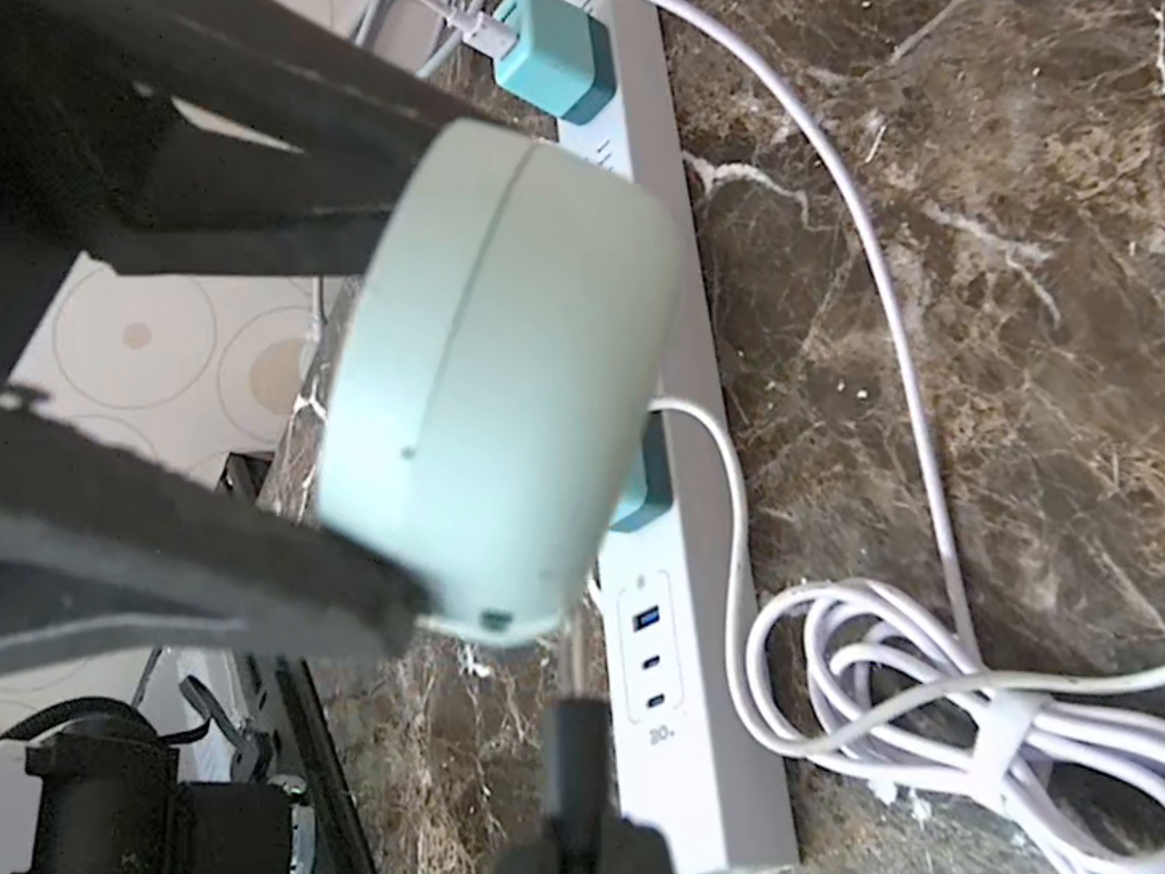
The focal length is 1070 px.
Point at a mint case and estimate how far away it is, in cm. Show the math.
Pixel: (493, 392)
Edges: (342, 343), (643, 429)
Size in the image = √((643 - 342)² + (429 - 343)²) = 313 px
Physical size ≈ 2.6 cm
Depth = focal length · physical size / size in the image = 1070 · 2.6 / 313 = 8.9 cm
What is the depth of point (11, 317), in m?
0.149
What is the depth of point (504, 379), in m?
0.087
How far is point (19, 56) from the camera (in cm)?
12.3
